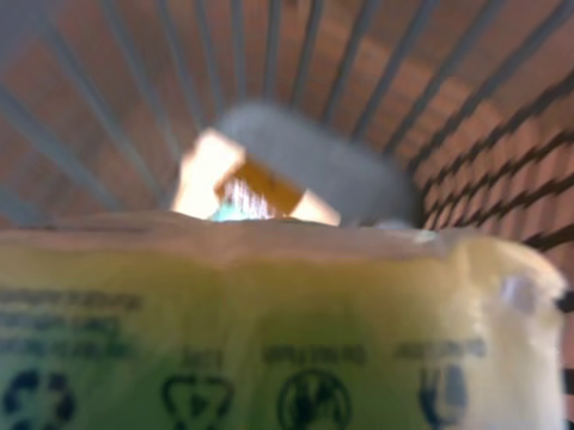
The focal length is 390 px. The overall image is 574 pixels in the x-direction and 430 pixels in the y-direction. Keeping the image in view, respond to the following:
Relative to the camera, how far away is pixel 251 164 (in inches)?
14.93

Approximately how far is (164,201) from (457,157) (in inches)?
10.34

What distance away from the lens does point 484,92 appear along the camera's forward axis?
0.278m

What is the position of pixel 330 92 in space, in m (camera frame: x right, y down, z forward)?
(0.040, -0.111, 0.354)

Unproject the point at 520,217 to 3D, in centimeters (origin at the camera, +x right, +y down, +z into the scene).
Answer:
(14.1, 0.2, 23.3)

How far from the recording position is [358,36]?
291 millimetres

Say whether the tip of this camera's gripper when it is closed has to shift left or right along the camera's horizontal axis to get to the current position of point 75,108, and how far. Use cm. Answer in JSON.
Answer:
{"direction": "left", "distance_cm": 11.3}

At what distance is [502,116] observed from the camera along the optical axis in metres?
0.278

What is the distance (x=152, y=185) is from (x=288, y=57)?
0.162m

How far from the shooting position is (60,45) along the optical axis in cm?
18.1

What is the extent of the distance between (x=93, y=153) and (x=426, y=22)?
0.232 meters

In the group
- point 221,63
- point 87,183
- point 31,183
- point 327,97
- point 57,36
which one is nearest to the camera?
point 57,36

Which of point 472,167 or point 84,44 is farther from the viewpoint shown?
point 472,167

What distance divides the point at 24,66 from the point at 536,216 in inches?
10.64

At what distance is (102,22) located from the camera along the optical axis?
0.649 feet

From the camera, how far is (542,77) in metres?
0.243

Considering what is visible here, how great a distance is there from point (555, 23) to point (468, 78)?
0.207 feet

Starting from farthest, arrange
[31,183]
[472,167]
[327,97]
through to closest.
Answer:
[327,97], [472,167], [31,183]

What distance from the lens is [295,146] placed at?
1.325ft

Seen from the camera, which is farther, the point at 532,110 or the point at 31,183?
the point at 532,110

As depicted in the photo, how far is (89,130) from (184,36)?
0.328 ft

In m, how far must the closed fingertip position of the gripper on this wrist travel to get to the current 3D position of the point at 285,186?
0.289

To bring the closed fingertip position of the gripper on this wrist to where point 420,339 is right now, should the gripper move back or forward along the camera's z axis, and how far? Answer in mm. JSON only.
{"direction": "back", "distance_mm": 37}

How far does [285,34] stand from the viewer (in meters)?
0.320

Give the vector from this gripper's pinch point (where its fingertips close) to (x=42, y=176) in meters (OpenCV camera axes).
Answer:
(-0.130, -0.055, 0.112)

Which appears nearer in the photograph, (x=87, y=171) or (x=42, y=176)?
(x=42, y=176)

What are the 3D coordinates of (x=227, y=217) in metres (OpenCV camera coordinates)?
(-0.051, 0.003, 0.333)
